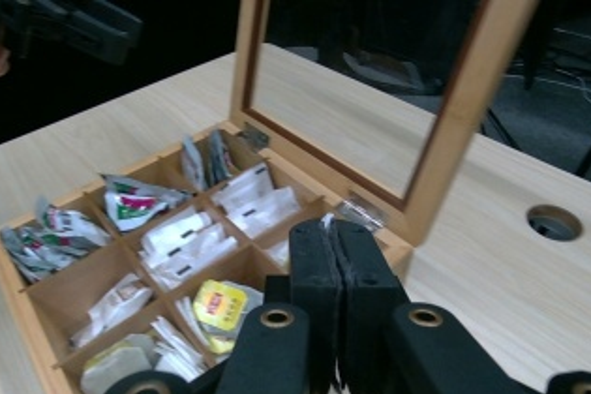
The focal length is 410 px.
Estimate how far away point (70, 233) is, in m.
0.28
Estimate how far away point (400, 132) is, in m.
0.33
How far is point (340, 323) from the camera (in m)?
0.08
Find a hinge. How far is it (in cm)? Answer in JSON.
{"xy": [359, 211], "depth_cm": 30.7}
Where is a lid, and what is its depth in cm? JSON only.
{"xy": [349, 106], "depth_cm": 35.1}
